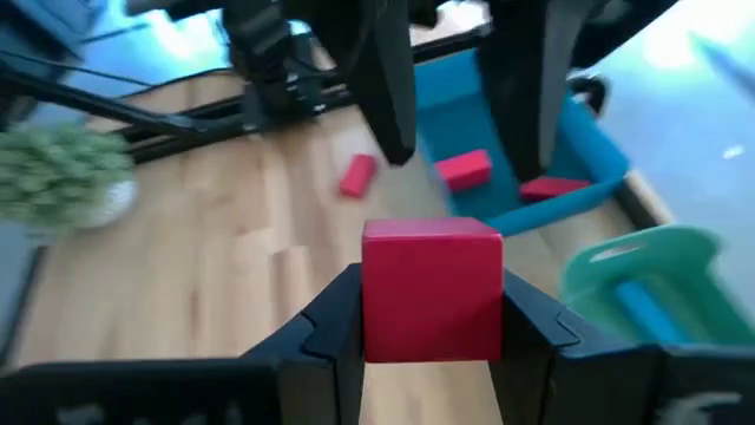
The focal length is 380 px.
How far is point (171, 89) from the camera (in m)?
0.685
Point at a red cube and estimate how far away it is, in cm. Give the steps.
Position in the image: (431, 257)
Endpoints: (363, 289), (503, 289)
Span in pixels = 503 - 363 = 140 px
Actual span: about 3.1 cm
Depth = focal length * actual span / span in pixels = 380 * 3.1 / 140 = 8.4 cm
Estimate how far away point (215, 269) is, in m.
0.470
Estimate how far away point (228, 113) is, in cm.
60.7
